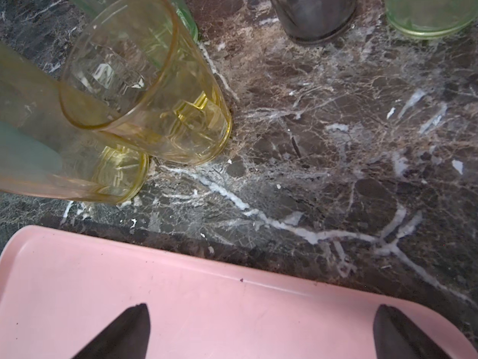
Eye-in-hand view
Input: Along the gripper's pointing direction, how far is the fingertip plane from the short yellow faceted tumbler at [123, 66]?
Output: 13.0 centimeters
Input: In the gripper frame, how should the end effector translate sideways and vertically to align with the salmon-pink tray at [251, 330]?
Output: 0.4 centimeters left and 7.0 centimeters down
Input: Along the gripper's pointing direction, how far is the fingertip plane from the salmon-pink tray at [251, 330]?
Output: 4.3 centimeters
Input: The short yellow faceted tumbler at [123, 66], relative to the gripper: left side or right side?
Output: Left
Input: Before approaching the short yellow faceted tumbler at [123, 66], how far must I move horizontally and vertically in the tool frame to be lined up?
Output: 9.2 centimeters left and 7.0 centimeters up
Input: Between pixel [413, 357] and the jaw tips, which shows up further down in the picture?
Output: Pixel [413, 357]
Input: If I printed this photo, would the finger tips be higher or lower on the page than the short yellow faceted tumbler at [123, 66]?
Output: Lower
